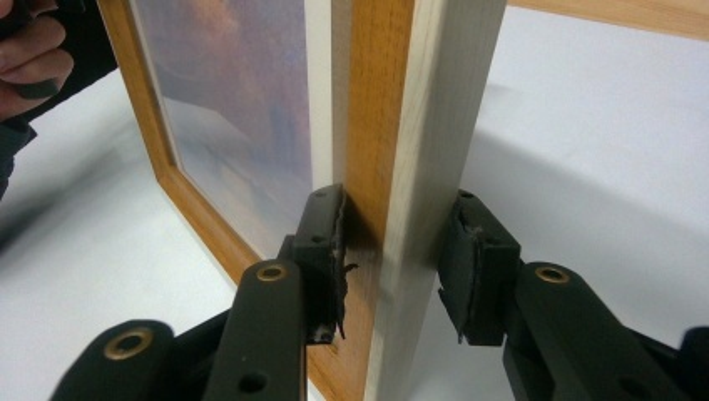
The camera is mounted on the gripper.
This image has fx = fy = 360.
Check: pixel (534, 172) nearer than 9.5 centimetres to camera? (yes/no)
No
Check: pixel (42, 328) nearer than 10 centimetres to camera? (yes/no)
No
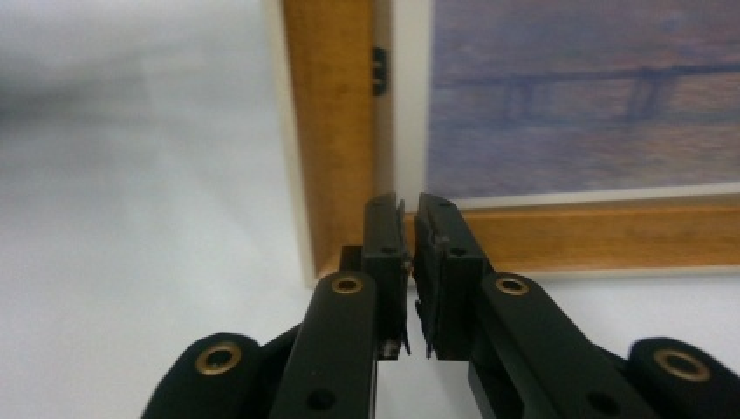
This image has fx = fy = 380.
Check: pixel (182, 46) nearer than 49 centimetres to camera? (yes/no)
Yes
Check: pixel (178, 252) nearer than 8 centimetres to camera? (yes/no)
No
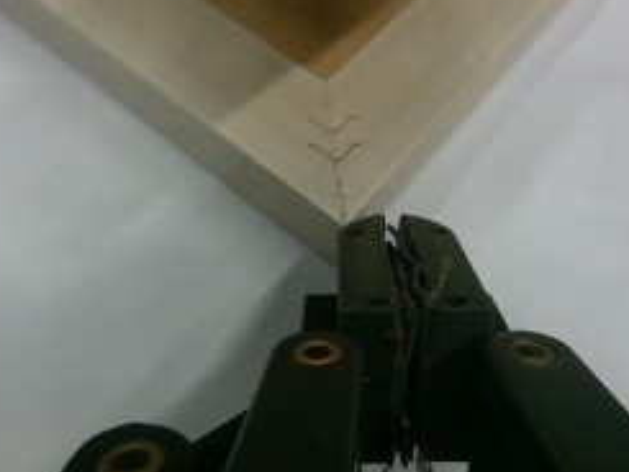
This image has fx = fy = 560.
Check: pixel (142, 6) nearer than 10 centimetres to camera? (yes/no)
No
Check: pixel (478, 32) nearer than 20 centimetres to camera? (yes/no)
Yes
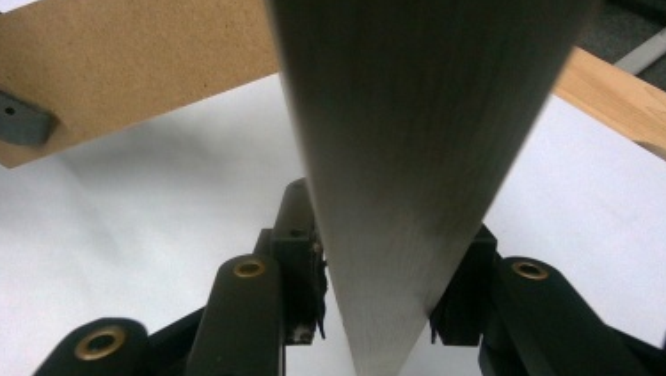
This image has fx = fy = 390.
Check: pixel (196, 84) nearer than 7 centimetres to camera? (yes/no)
No
Check: pixel (615, 274) nearer than 15 centimetres to camera? (yes/no)
No
